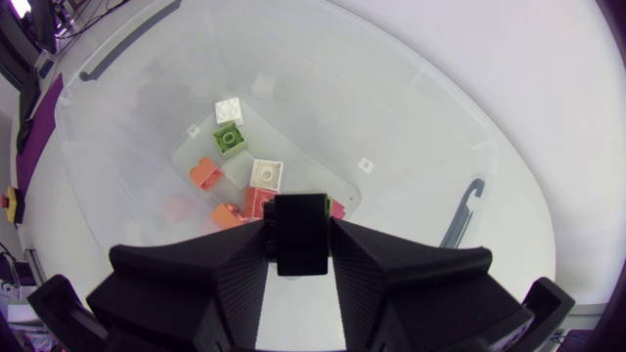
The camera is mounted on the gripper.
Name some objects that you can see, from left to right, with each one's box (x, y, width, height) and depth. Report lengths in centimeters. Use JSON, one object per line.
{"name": "clear plastic storage box", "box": [56, 0, 442, 251], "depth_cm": 29.7}
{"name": "orange toy block", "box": [189, 157, 35, 34], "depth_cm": 22.3}
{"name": "orange toy block", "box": [210, 203, 36, 27], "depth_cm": 20.8}
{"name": "green toy block", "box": [213, 121, 33, 36], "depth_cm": 25.9}
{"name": "white toy block", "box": [215, 98, 29, 28], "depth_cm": 26.0}
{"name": "white toy block", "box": [220, 151, 34, 40], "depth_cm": 26.4}
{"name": "red toy block", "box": [243, 187, 35, 32], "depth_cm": 21.9}
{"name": "white toy block", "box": [250, 159, 33, 33], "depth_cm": 23.7}
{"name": "white toy block", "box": [251, 73, 25, 27], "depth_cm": 30.2}
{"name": "red toy block", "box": [331, 199, 14, 20], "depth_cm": 22.2}

